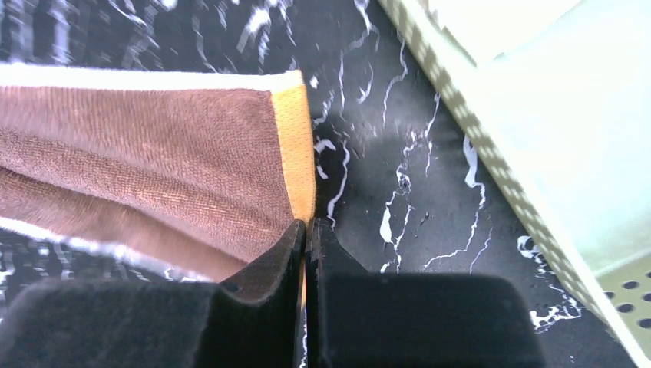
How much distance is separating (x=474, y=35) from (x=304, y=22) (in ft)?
0.391

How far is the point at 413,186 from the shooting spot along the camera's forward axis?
0.247 meters

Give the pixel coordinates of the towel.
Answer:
(153, 154)

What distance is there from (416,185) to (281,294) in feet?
0.614

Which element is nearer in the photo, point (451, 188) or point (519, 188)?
point (519, 188)

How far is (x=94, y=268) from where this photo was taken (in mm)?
302

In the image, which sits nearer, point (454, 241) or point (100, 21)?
point (454, 241)

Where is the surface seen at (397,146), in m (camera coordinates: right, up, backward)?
(0.053, 0.030, -0.246)

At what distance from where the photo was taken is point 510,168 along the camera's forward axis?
160 millimetres

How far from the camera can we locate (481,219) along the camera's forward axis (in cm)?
24.1

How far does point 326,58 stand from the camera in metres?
0.247

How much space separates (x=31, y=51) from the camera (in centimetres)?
28.8

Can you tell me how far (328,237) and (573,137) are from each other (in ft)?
0.668

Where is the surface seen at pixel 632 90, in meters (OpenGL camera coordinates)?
(0.197, 0.062, -0.212)

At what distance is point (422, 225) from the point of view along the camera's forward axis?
249mm

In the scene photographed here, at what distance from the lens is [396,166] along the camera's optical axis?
0.247 m

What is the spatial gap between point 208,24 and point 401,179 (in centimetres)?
19.2

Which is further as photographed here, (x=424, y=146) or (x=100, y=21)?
(x=100, y=21)
